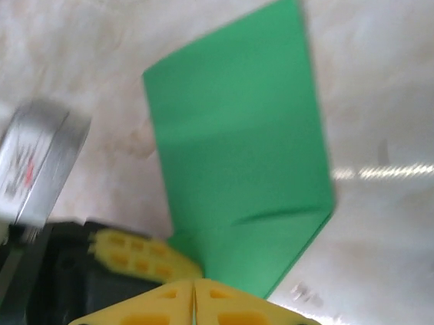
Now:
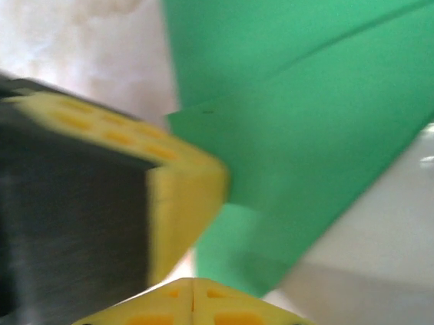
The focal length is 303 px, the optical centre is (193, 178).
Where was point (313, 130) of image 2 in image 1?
[245, 260]
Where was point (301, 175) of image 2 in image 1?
[240, 283]
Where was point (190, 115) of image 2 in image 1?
[179, 233]
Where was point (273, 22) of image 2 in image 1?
[224, 196]
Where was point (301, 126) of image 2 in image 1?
[239, 256]
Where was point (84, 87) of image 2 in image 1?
[107, 194]
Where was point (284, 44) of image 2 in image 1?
[230, 210]
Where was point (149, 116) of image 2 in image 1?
[153, 227]
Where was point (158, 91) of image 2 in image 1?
[159, 213]
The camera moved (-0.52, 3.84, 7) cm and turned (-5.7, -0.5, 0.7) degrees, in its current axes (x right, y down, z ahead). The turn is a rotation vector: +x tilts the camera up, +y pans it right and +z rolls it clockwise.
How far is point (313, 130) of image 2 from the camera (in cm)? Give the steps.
In image 1: (245, 260)
Lens distortion: small
Corrected for the turn = (245, 260) rotated by (5.7, 0.5, -0.7) degrees = (247, 228)
Disparity in y = 228 − 130 = 98 px
Pixels from centre = 228 − 178 = 50 px
Depth = (focal length × move down − pixels from centre × move ahead) / disparity = (303 × 3.84 − 50 × 7) / 98 = (1163.52 − 350) / 98 = 813.52 / 98 = 8.3 cm
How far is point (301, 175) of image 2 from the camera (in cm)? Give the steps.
In image 1: (240, 283)
Lens distortion: small
Corrected for the turn = (240, 283) rotated by (5.7, 0.5, -0.7) degrees = (242, 250)
Disparity in y = 250 − 175 = 75 px
Pixels from centre = 250 − 178 = 72 px
Depth = (focal length × move down − pixels from centre × move ahead) / disparity = (303 × 3.84 − 72 × 7) / 75 = (1163.52 − 504) / 75 = 659.52 / 75 = 8.8 cm
